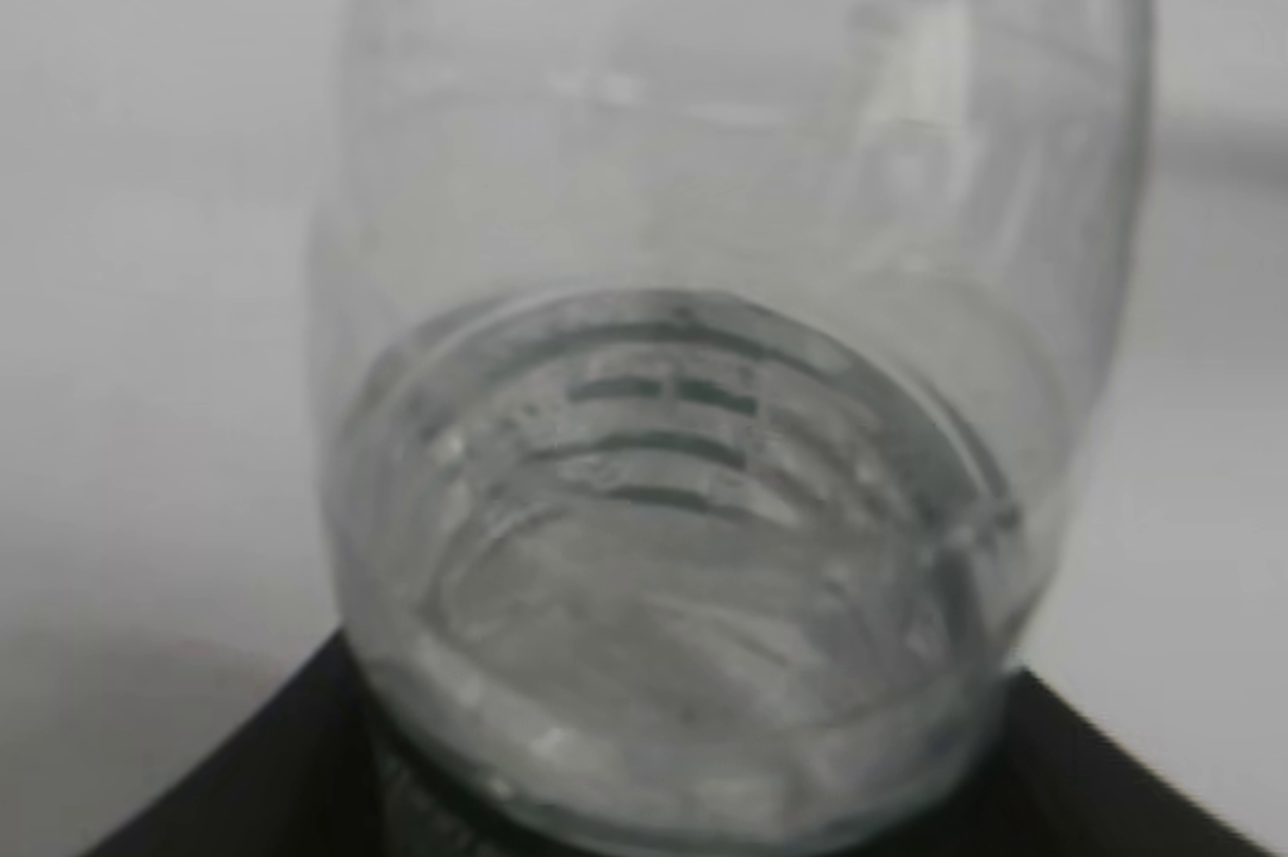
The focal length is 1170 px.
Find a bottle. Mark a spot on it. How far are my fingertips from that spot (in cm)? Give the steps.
Where the fingertips would meet: pixel (657, 692), depth ≈ 12.0 cm
Bottle: pixel (729, 224), depth ≈ 31.0 cm
Forward = object depth − fingertip depth = 31.0 − 12.0 = 19.0 cm
Right of the fingertips ≈ 2.3 cm
Down from the fingertips ≈ -6.8 cm
Straight-line distance = √(forward² + right² + down²) = √(19.0² + 2.3² + (-6.8)²) = 20.3 cm
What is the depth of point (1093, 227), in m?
0.320
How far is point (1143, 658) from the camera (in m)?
0.200
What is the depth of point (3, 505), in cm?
21.1
